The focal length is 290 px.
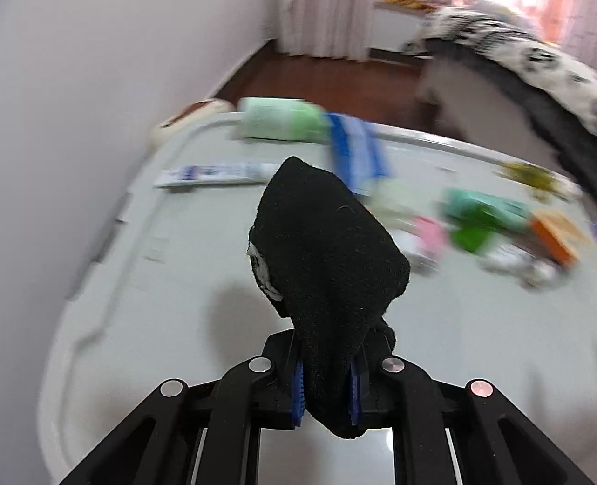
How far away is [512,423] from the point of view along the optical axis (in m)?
0.043

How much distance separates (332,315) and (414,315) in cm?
13.9

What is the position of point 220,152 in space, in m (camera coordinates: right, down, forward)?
(-0.088, -0.099, 0.300)

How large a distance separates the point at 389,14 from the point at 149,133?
1.706m

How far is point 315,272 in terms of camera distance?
84mm

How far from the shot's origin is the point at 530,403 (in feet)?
0.447

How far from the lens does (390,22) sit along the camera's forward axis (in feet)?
4.635

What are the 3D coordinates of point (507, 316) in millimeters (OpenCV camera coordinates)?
(171, 63, 186)

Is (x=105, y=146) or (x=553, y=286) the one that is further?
(x=105, y=146)

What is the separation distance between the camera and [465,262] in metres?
0.220

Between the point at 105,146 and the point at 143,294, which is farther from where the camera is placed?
the point at 105,146

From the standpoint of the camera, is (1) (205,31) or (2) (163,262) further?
(1) (205,31)

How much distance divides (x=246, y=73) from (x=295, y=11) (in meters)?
0.592

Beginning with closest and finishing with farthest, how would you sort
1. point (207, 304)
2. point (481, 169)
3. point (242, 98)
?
point (207, 304), point (481, 169), point (242, 98)

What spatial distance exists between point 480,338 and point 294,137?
10.33 inches

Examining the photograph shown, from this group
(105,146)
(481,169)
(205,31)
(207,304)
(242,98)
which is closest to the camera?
(207,304)

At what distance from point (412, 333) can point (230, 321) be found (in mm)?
126

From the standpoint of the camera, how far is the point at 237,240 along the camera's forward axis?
228 millimetres

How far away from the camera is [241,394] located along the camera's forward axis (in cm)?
6.5

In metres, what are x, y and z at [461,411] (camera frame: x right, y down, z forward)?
(0.042, 0.046, 0.058)

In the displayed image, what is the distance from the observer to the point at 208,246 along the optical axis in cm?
22.3

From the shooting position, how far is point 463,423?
0.183ft

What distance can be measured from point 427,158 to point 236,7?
1.246 m
